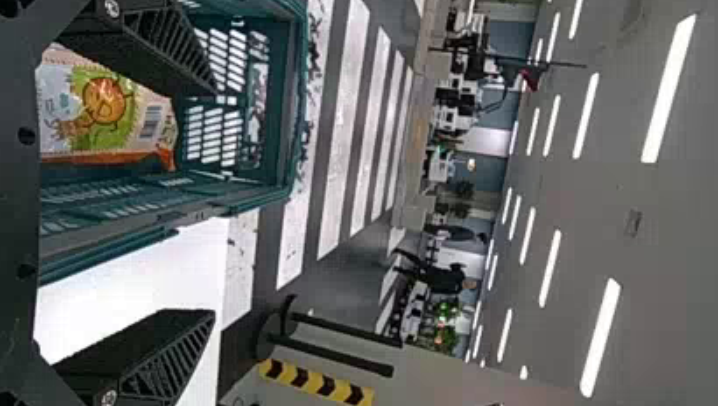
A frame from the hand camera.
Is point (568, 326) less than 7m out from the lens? Yes.
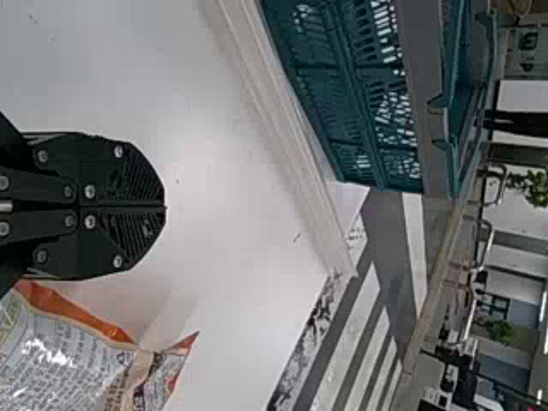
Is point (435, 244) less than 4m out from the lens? No.
